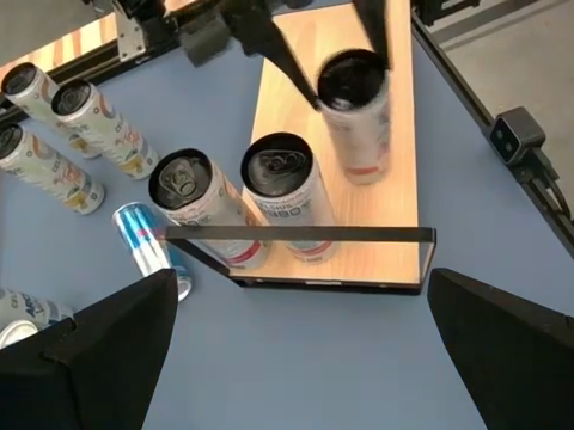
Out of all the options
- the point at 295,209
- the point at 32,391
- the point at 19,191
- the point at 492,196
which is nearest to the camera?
the point at 32,391

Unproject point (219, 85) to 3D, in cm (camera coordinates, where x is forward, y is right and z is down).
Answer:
(60.3, -10.7, -20.3)

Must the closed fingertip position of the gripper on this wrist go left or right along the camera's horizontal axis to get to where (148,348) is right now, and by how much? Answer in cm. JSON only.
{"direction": "left", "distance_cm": 3.5}

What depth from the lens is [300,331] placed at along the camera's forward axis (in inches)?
16.74

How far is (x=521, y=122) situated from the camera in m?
0.42

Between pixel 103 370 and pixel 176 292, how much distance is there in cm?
3.8

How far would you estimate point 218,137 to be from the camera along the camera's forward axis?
0.56m

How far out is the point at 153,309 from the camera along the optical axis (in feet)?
0.28

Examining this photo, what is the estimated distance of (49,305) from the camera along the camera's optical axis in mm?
445

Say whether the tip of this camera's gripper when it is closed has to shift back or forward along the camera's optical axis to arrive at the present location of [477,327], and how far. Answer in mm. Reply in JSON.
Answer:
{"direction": "back", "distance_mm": 22}

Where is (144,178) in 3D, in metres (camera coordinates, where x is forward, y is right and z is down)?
(0.554, -0.209, -0.053)

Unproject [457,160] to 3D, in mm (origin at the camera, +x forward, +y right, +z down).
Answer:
(469, 201, -64)

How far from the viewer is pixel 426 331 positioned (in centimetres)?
40.1

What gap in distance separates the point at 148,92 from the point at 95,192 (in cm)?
20.2

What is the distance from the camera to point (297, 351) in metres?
0.42

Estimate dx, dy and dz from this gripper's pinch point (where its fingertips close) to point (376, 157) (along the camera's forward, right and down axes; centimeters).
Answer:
(26.0, 7.9, -7.5)

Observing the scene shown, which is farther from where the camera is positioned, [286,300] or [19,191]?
[19,191]

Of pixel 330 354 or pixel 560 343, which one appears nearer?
pixel 560 343

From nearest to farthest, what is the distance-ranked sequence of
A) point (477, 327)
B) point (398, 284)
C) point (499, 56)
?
point (477, 327), point (398, 284), point (499, 56)

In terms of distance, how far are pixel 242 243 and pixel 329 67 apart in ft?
0.55

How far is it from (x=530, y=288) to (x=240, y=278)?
0.29 metres

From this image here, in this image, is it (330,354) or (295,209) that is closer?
(295,209)

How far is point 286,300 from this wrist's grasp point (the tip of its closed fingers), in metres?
0.34

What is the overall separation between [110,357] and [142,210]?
0.44 metres

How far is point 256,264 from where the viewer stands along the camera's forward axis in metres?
0.40

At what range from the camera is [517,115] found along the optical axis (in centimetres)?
42.8

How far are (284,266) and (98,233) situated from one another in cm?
29.1
